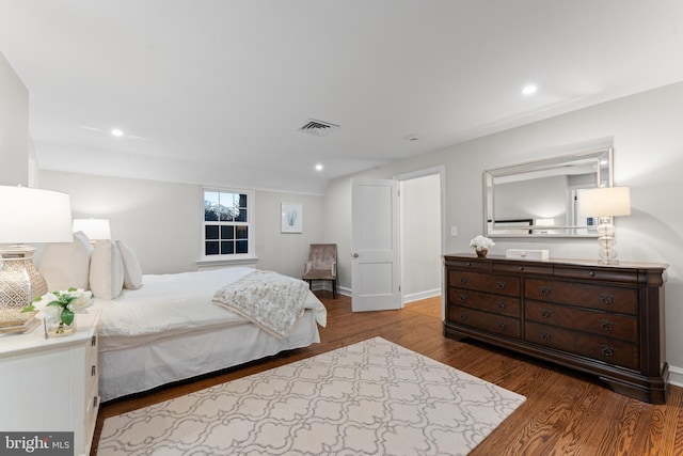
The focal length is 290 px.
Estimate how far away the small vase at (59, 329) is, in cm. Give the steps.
Opposite edges: (44, 329), (76, 327)
Real span ~ 16.1 cm
Span in pixels = sqrt((76 - 44)**2 + (329 - 327)**2) = 32 px
Distance = focal length * real span / span in pixels = 290 * 16.1 / 32 = 145.9 cm
